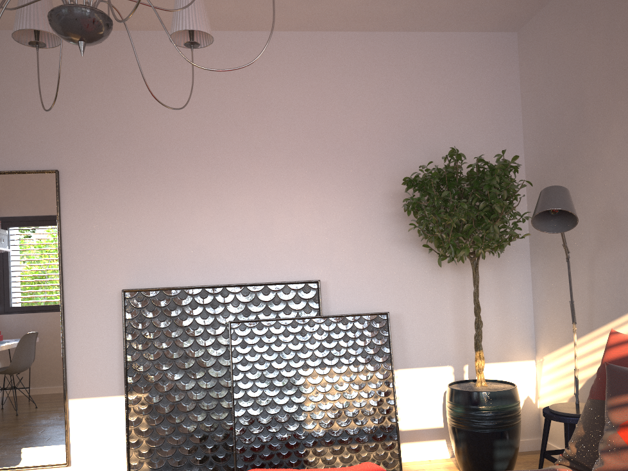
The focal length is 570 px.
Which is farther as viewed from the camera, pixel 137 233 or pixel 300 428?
pixel 137 233

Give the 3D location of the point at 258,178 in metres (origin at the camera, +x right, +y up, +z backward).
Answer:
(-0.37, 0.38, -3.77)

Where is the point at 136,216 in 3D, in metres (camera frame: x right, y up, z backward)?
(-1.14, 0.12, -3.65)

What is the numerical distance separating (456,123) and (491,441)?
6.88 ft

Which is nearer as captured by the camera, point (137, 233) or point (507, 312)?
point (137, 233)

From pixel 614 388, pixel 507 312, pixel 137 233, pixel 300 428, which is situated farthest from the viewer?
pixel 507 312

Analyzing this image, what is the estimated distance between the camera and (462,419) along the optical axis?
10.9ft

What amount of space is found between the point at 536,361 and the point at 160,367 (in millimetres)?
2531

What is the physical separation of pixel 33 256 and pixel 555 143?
3.35 metres

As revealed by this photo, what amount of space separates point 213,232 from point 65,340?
1144mm

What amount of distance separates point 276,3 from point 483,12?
1344 millimetres

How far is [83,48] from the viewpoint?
1.61 m

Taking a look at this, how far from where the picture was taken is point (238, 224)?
3.73 meters

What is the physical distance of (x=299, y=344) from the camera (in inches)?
139

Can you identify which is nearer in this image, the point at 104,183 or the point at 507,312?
the point at 104,183

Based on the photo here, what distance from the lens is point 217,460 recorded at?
11.3ft

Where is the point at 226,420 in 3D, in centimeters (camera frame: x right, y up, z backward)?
(-54, -115, -348)

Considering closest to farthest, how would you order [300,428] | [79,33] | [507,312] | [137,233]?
[79,33] → [300,428] → [137,233] → [507,312]

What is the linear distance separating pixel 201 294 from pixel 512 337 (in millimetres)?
2133

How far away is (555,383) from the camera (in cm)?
367

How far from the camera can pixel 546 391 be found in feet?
12.4

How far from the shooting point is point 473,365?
3846 mm

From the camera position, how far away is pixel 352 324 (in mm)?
3595
